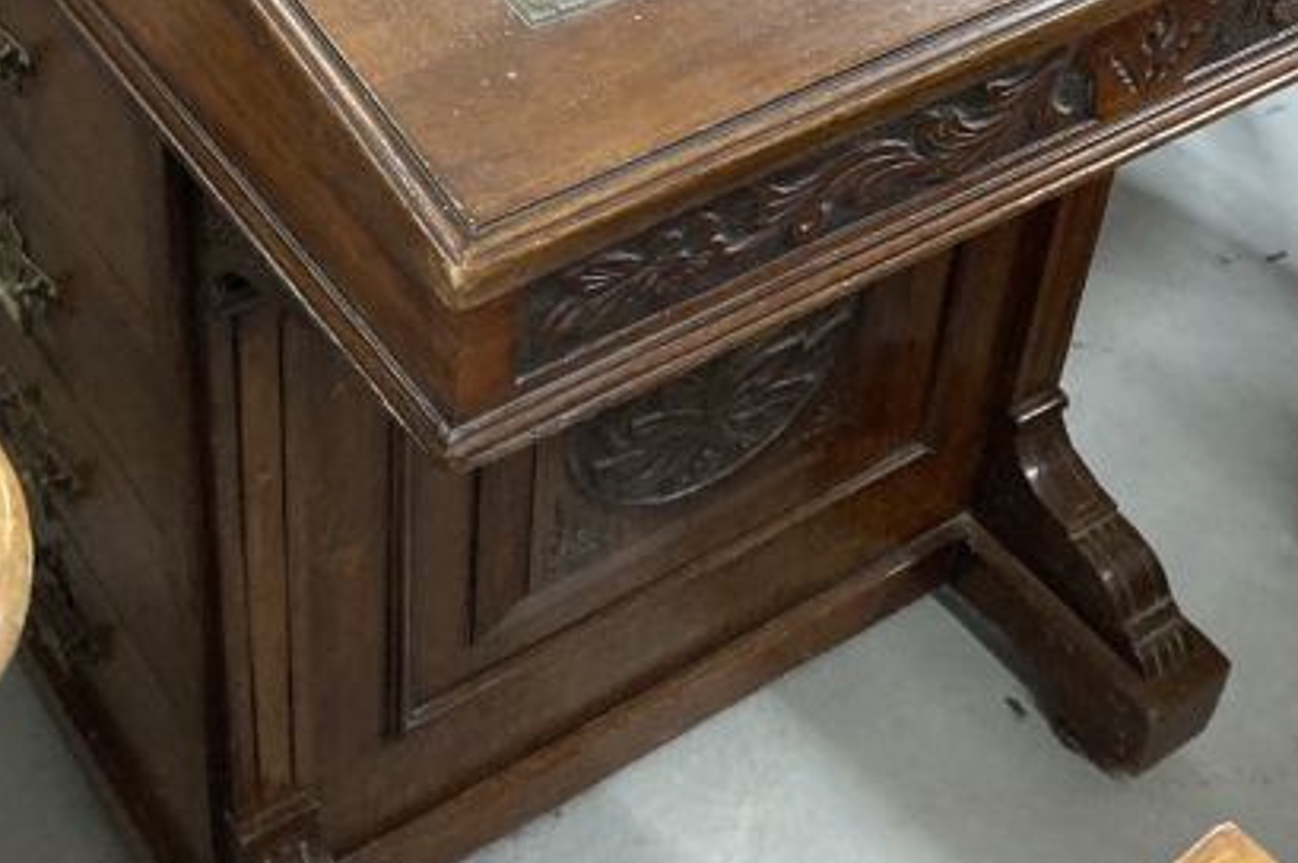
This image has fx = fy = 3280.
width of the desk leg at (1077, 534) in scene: 0.08 m
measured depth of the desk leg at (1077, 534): 1.67 m
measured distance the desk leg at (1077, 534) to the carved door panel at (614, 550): 0.28 m
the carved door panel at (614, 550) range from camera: 1.52 m
